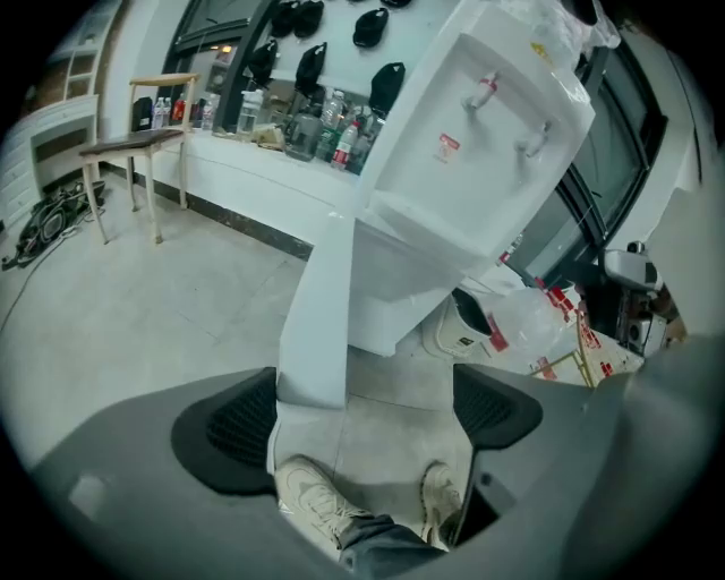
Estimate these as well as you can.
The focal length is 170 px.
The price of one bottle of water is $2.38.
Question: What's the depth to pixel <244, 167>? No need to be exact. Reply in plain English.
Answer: In camera coordinates, pixel <244, 167> has a depth of 50 cm.

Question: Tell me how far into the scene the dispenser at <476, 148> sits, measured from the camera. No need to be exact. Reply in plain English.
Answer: The distance from the camera to the dispenser at <476, 148> is 20 cm.

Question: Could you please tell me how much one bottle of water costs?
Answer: One bottle of water costs $2.38.

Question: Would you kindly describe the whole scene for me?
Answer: This is a wide, fisheye view of an indoor room with a pale floor, where a white water dispenser with two taps stands in front of the gripper. A wooden chair and a tangle of dark cables are on the left, while bottles line a window ledge beneath several black caps hanging up. Bags and assorted items are gathered on the right, and a person's light-coloured shoes are visible at the bottom.

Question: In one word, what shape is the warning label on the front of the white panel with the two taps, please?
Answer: Rectangular

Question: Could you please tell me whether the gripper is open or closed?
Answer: It is open.

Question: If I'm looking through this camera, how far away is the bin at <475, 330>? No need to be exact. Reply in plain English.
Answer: The estimated depth of the bin at <475, 330> from the camera is 52 cm.

